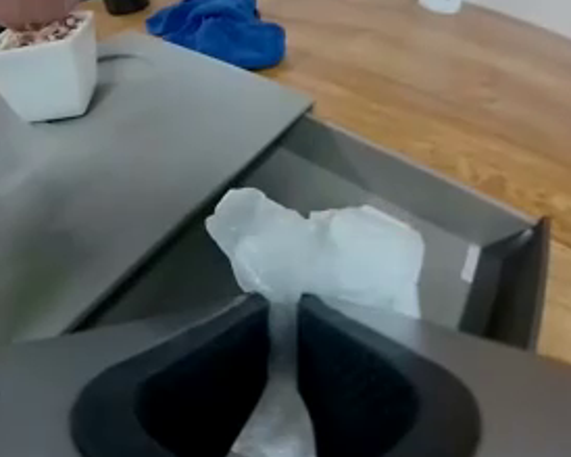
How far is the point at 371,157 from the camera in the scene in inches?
6.39

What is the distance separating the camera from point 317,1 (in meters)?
0.37

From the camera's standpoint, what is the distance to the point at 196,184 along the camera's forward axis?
0.13 m

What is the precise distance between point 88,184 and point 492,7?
2.029ft

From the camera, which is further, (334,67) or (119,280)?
(334,67)

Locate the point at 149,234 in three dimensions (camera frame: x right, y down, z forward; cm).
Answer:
(-5.1, 0.4, 11.5)

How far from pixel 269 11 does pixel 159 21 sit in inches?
5.67

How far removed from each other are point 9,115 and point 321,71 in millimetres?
251

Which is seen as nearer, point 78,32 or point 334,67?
point 78,32

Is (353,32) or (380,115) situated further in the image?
(353,32)

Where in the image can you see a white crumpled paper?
(319,249)

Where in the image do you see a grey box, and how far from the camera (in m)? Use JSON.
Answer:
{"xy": [132, 138], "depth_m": 0.140}

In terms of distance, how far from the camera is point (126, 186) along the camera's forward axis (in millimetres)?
126

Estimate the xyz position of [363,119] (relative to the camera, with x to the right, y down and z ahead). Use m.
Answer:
(0.060, -0.081, 0.225)

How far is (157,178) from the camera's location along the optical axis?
128 mm

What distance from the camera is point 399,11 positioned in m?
0.35

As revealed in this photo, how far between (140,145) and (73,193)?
3.8 centimetres

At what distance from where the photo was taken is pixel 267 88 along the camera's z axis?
16.1 cm

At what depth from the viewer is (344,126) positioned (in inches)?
8.69
